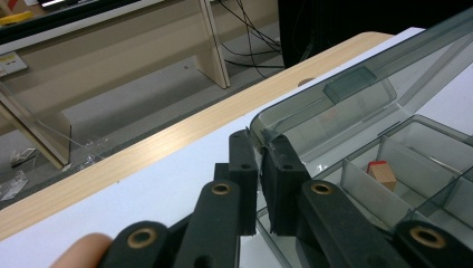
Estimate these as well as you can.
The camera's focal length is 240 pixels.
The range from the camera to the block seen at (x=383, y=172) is 20.2 cm.
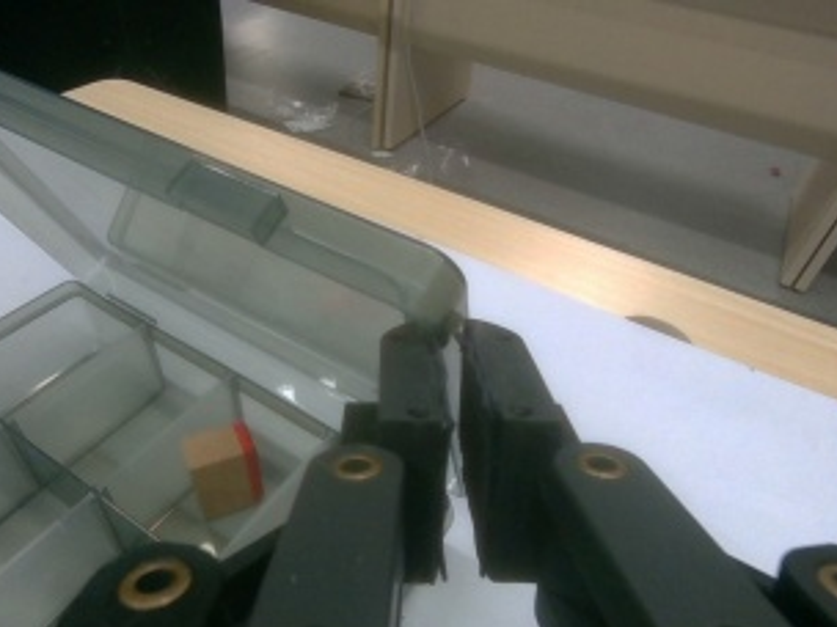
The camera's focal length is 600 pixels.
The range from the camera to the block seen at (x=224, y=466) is 21.0 cm.
